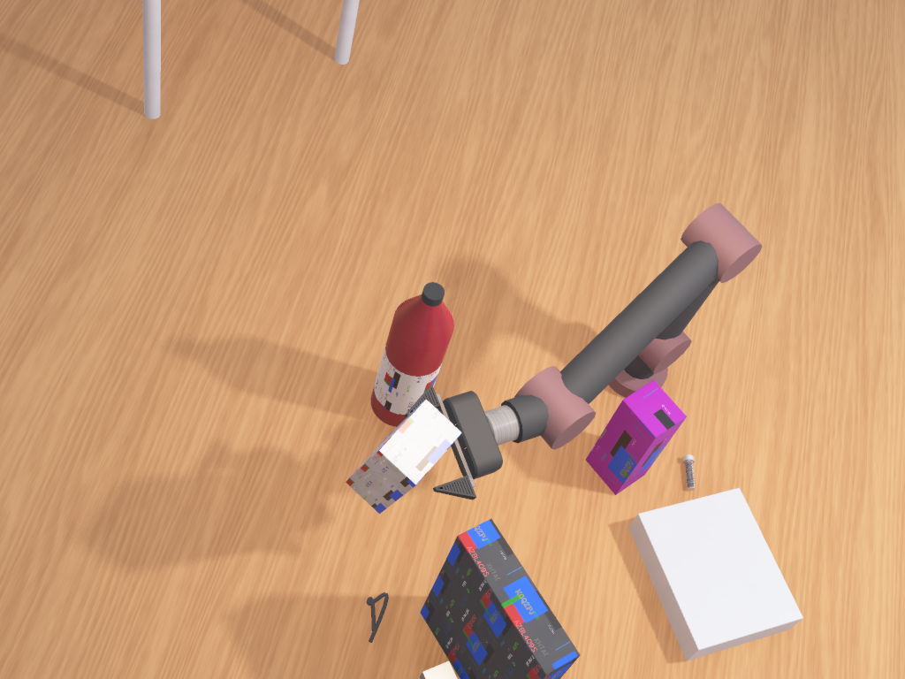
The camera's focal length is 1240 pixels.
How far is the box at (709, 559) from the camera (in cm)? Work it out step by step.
Actual span: about 22.6 cm
Endpoints: (685, 502), (746, 642)
Span in the image = sqrt((746 - 685)^2 + (642 - 502)^2) = 153 px
Depth = focal length * actual span / span in the image = 1240 * 22.6 / 153 = 183.2 cm
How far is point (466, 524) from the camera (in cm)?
187.7
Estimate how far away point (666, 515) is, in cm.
189.5
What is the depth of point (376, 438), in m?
1.927
